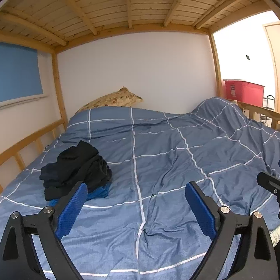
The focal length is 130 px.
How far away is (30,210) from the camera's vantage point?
0.332 metres

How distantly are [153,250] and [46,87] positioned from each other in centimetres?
163.7

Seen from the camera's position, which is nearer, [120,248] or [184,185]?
[120,248]

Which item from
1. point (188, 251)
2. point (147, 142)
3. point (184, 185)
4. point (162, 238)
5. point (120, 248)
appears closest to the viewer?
point (188, 251)

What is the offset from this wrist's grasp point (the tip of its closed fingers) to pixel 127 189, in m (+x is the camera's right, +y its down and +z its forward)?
(-0.044, 0.146, 0.347)

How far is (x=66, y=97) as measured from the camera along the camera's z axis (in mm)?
1325

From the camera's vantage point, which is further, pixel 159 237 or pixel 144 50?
pixel 144 50

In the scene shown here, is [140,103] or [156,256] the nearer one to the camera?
[156,256]

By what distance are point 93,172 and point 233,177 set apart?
1.710ft

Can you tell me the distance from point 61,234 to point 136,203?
38.2 centimetres

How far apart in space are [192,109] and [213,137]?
743 millimetres

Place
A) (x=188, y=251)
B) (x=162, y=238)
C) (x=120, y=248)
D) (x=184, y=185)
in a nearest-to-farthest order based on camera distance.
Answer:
1. (x=188, y=251)
2. (x=120, y=248)
3. (x=162, y=238)
4. (x=184, y=185)

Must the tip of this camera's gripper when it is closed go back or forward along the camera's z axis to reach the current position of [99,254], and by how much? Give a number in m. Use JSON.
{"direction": "forward", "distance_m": 0.083}

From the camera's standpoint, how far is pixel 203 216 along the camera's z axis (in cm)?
7.2

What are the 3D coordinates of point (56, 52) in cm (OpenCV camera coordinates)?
(-98.0, -105.8, 108.4)

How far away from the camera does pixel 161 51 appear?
1.207 meters

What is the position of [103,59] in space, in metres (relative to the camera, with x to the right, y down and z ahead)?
(-0.391, -0.878, 1.210)

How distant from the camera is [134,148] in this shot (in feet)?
2.433

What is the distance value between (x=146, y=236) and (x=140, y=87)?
1.329 metres

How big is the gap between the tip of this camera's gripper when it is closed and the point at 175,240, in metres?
0.246

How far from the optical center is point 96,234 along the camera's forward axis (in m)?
0.275

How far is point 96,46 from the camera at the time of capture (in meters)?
1.146

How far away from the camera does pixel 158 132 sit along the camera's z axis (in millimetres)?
927

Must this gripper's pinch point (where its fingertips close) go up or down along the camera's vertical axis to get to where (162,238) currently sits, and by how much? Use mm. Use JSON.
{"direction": "down", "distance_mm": 200}

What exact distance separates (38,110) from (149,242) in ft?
4.506

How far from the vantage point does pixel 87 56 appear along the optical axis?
1.177 metres

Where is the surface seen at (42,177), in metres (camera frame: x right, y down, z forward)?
(-0.367, 0.138, 0.389)
